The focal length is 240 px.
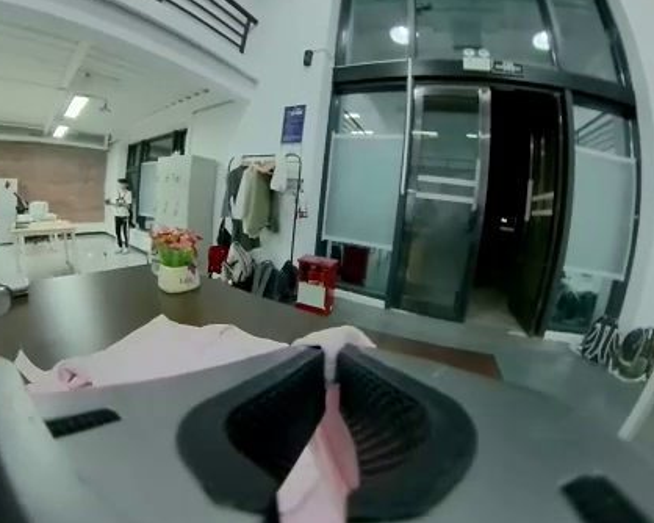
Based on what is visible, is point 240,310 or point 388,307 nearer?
point 240,310

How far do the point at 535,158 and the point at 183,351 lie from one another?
338.7 cm

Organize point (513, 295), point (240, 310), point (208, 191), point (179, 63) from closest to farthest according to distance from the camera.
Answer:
1. point (240, 310)
2. point (179, 63)
3. point (513, 295)
4. point (208, 191)

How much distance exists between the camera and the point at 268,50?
2318 millimetres

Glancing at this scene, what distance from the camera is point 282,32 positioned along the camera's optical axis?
2.184 metres

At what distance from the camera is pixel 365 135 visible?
2.391 metres

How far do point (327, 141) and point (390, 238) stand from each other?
1341 mm

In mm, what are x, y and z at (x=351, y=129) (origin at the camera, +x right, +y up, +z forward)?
(279, 1518, 2448)

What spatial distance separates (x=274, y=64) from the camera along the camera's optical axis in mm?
2319

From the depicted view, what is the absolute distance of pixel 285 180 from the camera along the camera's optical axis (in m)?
2.292

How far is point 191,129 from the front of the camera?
312.9cm

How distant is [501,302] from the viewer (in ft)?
8.417

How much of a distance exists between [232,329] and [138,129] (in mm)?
5990

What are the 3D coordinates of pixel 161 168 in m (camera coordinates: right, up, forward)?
(-2.437, 1.303, 2.884)

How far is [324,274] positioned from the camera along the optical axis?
7.279 feet

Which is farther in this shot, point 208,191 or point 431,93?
point 208,191

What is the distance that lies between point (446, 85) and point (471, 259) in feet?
5.946
